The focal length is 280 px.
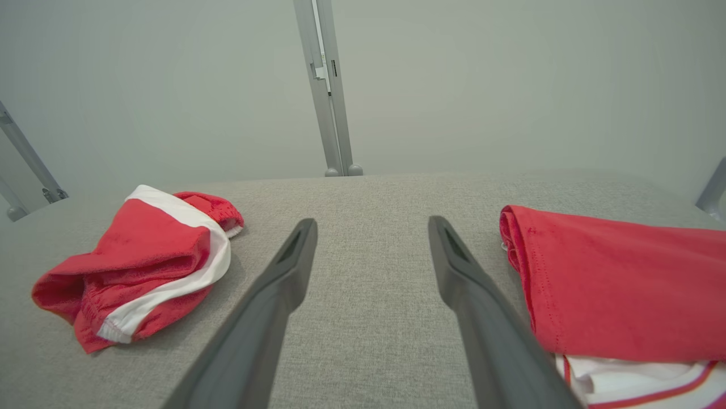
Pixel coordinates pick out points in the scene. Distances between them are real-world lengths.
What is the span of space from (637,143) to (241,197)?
880 mm

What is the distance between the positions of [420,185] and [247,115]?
0.545 m

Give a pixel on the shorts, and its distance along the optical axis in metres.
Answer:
(142, 262), 0.210 metres

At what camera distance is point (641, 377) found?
148 mm

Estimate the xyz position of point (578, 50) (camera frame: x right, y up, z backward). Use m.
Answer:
(0.450, 0.319, -0.566)

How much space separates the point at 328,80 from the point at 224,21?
0.854 feet

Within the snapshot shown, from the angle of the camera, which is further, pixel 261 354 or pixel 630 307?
pixel 630 307

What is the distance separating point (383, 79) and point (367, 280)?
21.20 inches

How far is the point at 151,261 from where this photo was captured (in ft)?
0.694

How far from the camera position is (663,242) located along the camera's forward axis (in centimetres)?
21.0

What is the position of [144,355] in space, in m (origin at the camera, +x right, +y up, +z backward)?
(-0.166, -0.116, -0.205)

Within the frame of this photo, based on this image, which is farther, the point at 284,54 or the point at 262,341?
the point at 284,54

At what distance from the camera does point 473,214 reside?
31.2 centimetres

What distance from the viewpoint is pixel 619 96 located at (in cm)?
60.1

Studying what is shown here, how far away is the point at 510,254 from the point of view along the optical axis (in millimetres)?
229

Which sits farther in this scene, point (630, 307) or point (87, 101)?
point (87, 101)

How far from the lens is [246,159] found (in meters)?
0.792

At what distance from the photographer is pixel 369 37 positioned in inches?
23.85
